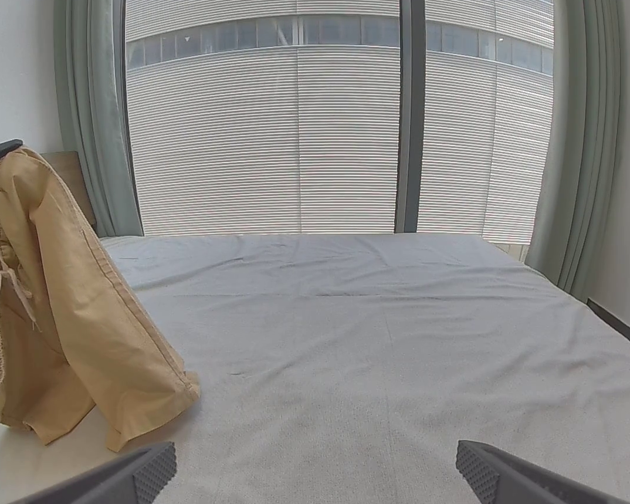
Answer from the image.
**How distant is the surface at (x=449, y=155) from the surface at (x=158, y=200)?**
1.47 m

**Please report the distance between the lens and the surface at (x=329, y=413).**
0.39 m

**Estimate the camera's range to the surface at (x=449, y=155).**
1.36 m

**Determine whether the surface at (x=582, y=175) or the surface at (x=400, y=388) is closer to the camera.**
the surface at (x=400, y=388)

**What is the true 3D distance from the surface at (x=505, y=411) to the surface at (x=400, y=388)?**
0.17 m

